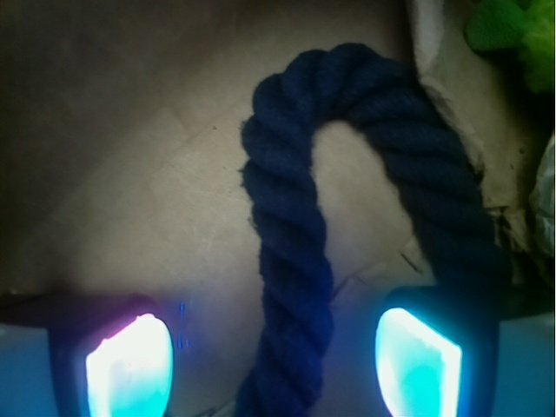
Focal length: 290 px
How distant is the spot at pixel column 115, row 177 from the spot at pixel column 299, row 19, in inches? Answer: 2.9 inches
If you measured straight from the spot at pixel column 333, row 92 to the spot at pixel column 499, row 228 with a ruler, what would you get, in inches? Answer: 2.4 inches
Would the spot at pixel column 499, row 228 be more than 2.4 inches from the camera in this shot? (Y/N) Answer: Y
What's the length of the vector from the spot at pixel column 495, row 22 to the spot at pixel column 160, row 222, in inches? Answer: 4.4 inches
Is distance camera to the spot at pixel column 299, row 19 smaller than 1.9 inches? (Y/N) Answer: N
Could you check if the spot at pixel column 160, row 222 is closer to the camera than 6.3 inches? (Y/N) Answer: Y
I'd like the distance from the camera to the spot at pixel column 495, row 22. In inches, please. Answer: 2.8 inches
